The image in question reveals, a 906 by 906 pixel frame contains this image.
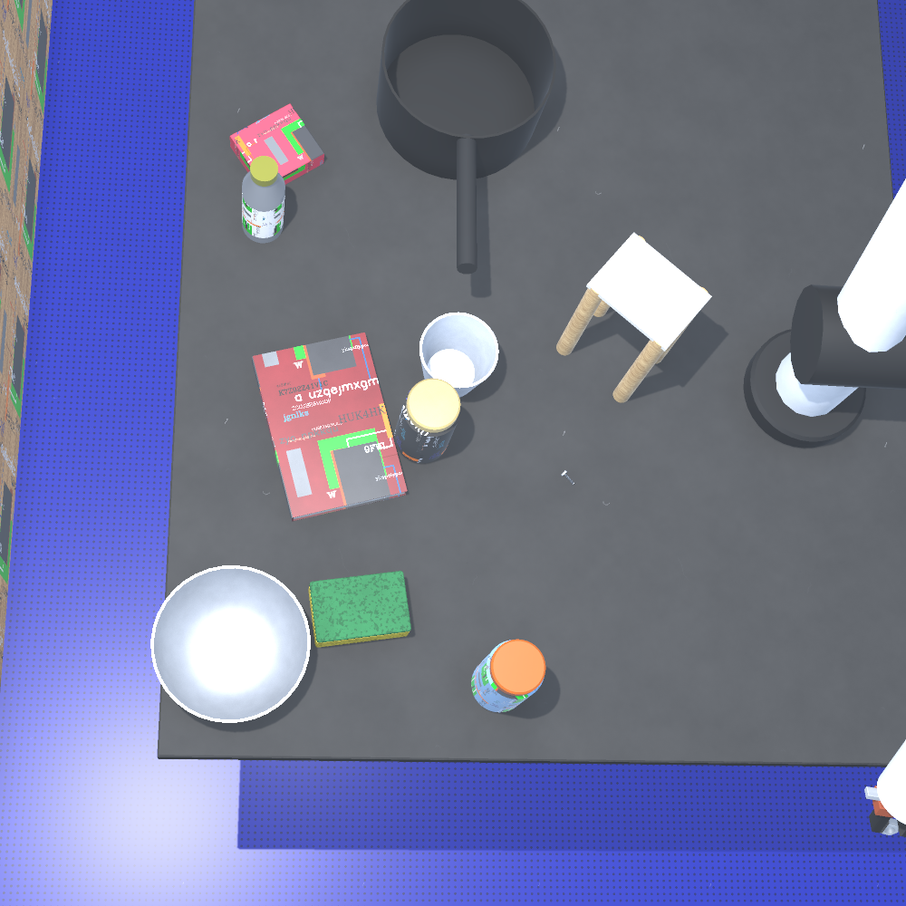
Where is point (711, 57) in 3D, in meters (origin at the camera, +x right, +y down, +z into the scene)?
(0.321, -0.491, 2.017)

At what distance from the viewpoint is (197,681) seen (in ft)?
5.658

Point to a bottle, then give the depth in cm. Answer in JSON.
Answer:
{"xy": [263, 200], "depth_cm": 177.2}

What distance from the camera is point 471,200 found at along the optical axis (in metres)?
1.782

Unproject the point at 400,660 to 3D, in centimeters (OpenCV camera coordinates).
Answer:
(-5.7, 22.6, 176.6)

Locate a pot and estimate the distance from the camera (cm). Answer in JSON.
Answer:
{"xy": [464, 91], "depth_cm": 195.8}

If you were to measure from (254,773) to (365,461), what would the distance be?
3.148ft

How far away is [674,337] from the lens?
1.695 meters

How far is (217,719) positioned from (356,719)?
15.8cm

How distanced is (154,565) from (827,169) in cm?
127.5

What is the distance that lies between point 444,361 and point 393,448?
0.124m

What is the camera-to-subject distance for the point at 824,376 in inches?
66.82

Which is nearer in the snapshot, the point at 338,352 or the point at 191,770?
the point at 338,352

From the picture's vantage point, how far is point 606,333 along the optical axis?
1.900 m

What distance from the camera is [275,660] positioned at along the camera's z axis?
174.0cm

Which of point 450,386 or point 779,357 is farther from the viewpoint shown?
point 779,357

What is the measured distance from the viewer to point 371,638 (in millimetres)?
1750

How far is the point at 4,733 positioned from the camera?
8.402 feet
